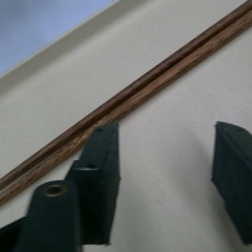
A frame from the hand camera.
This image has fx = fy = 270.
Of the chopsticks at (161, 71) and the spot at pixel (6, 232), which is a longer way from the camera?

The chopsticks at (161, 71).

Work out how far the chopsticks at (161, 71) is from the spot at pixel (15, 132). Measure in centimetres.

Approximately 9.6 cm.

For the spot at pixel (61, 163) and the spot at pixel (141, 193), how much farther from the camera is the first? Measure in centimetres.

Approximately 2.0 cm.

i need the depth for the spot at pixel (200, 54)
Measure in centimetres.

Approximately 15.1 cm.

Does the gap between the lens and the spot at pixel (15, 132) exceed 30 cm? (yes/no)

No.

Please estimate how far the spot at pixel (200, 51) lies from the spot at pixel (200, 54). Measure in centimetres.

Approximately 0.2 cm.

